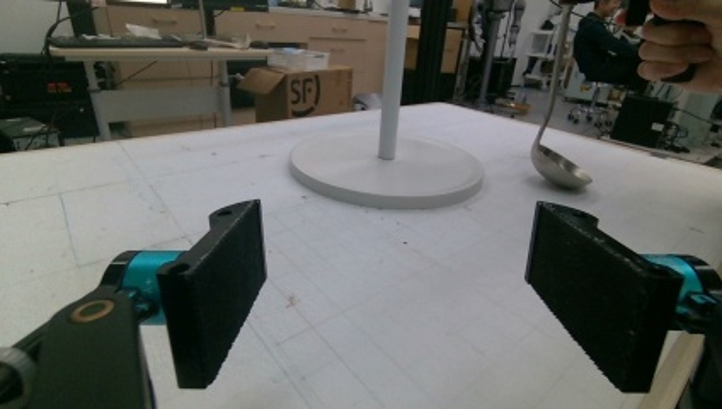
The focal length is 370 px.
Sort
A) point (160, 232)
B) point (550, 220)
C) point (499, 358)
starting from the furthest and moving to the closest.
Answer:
1. point (160, 232)
2. point (499, 358)
3. point (550, 220)

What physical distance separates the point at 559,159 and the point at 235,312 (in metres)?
0.399

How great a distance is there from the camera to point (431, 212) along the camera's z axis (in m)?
0.324

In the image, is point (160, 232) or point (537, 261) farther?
point (160, 232)

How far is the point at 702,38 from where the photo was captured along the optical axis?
316mm

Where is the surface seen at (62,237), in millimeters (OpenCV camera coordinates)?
(-208, 23, 255)

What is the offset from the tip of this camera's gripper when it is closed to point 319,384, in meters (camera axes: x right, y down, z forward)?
(-0.028, 0.073, 0.052)

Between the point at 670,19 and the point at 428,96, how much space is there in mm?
2043

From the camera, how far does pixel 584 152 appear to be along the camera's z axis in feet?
1.726

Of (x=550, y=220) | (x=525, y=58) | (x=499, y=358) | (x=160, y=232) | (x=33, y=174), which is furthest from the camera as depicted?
(x=525, y=58)

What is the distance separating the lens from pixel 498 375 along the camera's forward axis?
0.577 feet

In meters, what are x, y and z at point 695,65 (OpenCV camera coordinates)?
(0.302, -0.126, 0.332)

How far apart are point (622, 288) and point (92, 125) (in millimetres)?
2763

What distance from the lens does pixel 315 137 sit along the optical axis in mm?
458

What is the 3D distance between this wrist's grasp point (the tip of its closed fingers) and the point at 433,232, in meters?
0.186

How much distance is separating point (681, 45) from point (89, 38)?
1.808 metres

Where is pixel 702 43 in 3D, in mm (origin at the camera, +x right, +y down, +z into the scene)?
(296, -140, 320)

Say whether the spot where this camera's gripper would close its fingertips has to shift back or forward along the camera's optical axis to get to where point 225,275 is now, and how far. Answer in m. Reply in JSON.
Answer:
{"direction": "back", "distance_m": 0.033}

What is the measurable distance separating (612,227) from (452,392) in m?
0.249

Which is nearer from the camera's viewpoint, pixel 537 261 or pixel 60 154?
pixel 537 261

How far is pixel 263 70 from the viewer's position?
1.844 metres

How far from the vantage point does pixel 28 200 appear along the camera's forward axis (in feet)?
0.981

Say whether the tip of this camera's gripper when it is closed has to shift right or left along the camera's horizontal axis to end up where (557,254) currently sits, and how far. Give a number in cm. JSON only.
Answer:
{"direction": "right", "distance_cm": 4.1}

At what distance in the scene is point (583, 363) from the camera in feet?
0.610

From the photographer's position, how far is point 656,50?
0.340 m

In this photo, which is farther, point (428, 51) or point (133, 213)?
point (428, 51)

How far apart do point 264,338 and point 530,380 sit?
0.429 ft
